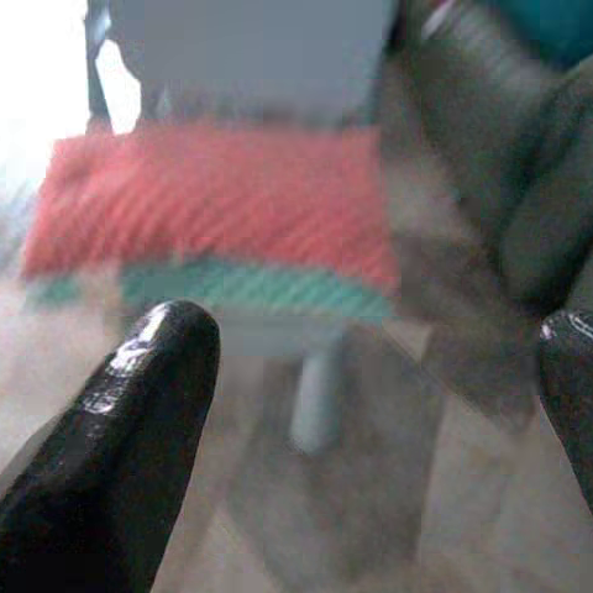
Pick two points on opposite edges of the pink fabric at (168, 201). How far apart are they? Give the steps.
Real size ≈ 39.9 cm
Opposite edges: (40, 196), (384, 210)
Size in pixels = √((384 - 40)² + (210 - 196)²) = 344 px
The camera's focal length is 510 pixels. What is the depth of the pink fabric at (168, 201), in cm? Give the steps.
Distance = focal length × real size / size in pixels = 510 × 39.9 / 344 = 59.2 cm
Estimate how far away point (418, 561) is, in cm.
77.6
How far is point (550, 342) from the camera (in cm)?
9.4
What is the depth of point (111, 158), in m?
0.60
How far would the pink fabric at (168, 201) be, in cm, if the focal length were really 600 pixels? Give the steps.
Distance = focal length × real size / size in pixels = 600 × 39.9 / 344 = 69.6 cm
